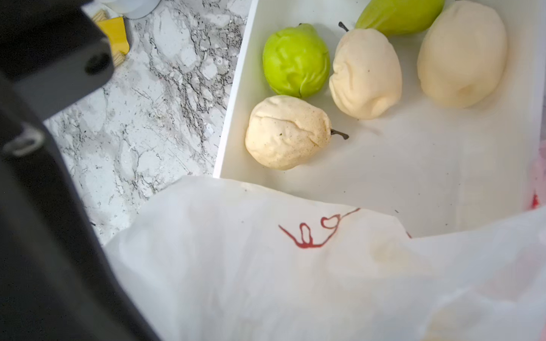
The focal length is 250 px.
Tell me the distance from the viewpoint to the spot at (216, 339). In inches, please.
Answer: about 3.2 in
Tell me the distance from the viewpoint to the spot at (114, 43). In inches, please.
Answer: about 16.1 in
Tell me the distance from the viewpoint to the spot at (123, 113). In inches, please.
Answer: about 15.5 in
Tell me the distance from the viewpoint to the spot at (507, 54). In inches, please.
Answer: about 8.4 in
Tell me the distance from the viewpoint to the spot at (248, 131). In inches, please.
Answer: about 10.1 in
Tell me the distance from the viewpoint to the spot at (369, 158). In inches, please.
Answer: about 10.6 in
